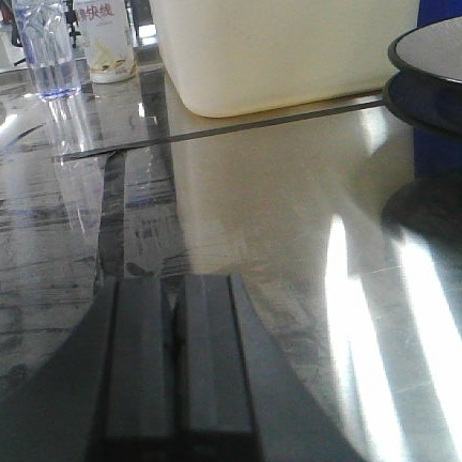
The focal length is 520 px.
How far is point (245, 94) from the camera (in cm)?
48.0
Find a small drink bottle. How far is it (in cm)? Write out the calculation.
Pixel: (103, 29)
Edge pixels: (79, 21), (127, 11)
Size in the image = √((127 − 79)² + (21 − 11)²) = 49 px
True size ≈ 6.3 cm
Distance from the camera = focal length × true size ÷ size in the image = 520 × 6.3 ÷ 49 = 66.9 cm
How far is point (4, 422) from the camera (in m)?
0.066
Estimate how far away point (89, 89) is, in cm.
68.9
